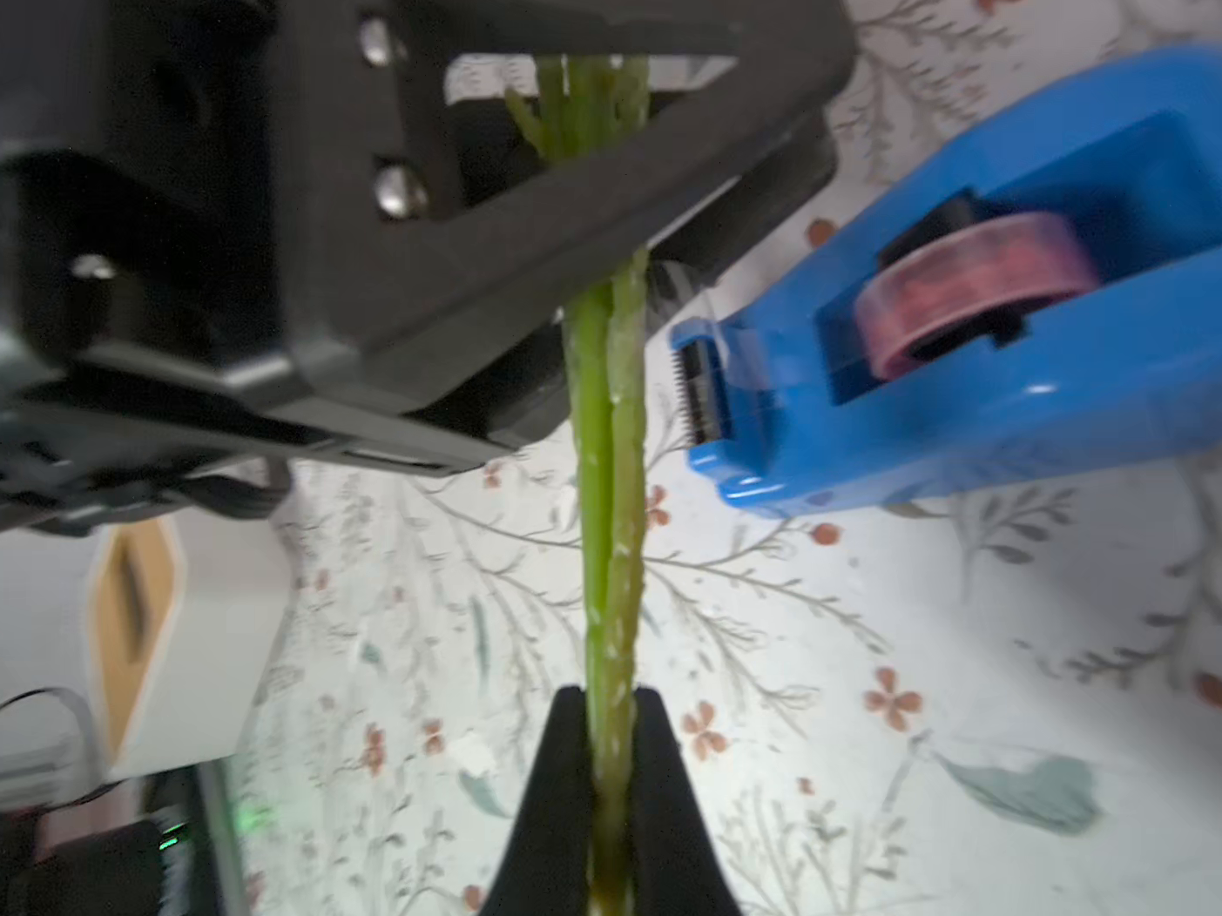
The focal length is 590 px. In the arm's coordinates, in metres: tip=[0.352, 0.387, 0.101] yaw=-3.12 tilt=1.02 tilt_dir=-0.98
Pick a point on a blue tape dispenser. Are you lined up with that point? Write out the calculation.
Blue tape dispenser: at (1096, 292)
Spot straight below the gripper: (818, 685)
Gap right in the picture ≈ 0.073 m
Gap up in the picture ≈ 0.061 m
Picture right, in the arm's axes = (cos(yaw), sin(yaw)) = (cos(-3.12), sin(-3.12)) = (-1.000, -0.022)
Picture up, in the arm's axes = (-sin(yaw), cos(yaw)) = (0.022, -1.000)
Move = gap right · picture right + gap up · picture up = 0.073 · (-1.000, -0.022) + 0.061 · (0.022, -1.000) = (-0.072, -0.063) m
Target = tip + move = (0.352, 0.387) + (-0.072, -0.063) = (0.280, 0.324) m
Distance to move = √((-0.072)² + (-0.063)²) = 0.096 m
Lined up (within 0.02 m)? 0.096 ≥ 0.02, so no
